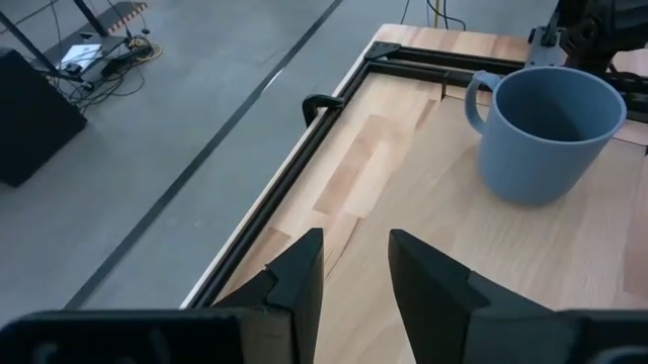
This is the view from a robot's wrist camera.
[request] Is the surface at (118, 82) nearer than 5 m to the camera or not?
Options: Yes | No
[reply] Yes
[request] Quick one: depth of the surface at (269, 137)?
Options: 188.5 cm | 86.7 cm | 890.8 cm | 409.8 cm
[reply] 188.5 cm
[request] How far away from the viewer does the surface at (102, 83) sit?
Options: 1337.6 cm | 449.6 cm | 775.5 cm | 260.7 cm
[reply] 260.7 cm
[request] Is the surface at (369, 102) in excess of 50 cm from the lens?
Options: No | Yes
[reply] Yes
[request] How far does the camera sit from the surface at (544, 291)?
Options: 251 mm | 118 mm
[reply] 251 mm
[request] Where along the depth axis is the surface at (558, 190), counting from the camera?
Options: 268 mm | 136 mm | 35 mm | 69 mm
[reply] 268 mm
